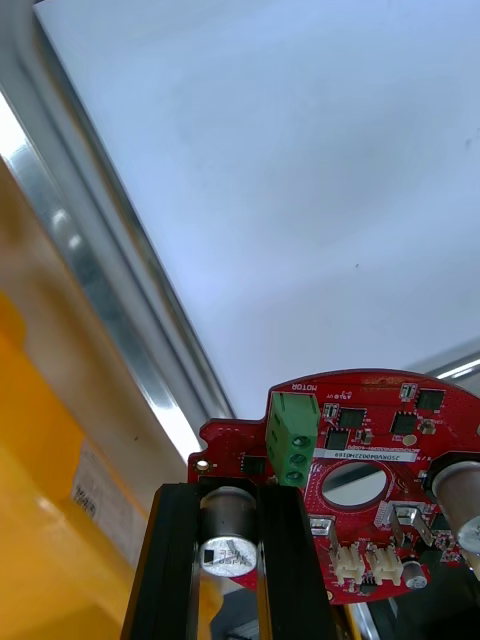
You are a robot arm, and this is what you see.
I'm trying to figure out if point (83, 178) or point (241, 372) is closer to the camera. Which?
=> point (83, 178)
I'm trying to figure out if point (113, 419) or point (142, 128) is closer to the camera. Which?
=> point (142, 128)
I'm trying to figure out if point (281, 275) or point (18, 94) is closer to the camera. Which?
=> point (18, 94)
What's the distance to point (170, 55) from the camera position? I need it in millimeters. Digits only.
=> 136
